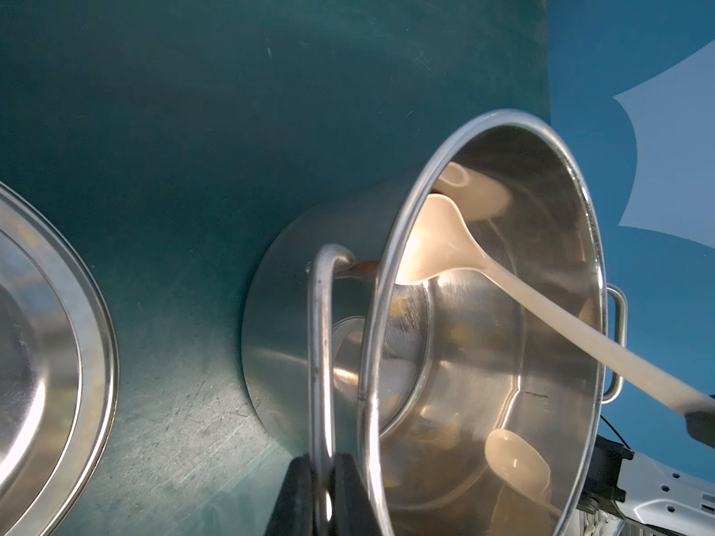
[INFO] dist the surface at (630, 161) to the surface at (37, 45) (mm): 741
[INFO] the surface at (171, 237) camera distance (mm): 204
[INFO] nearer the camera, the surface at (77, 399) or the surface at (630, 161): surface at (77, 399)
[INFO] 3D distance between the surface at (77, 399) and the surface at (277, 170) (mm): 205
[INFO] depth at the surface at (277, 170) (mm): 255
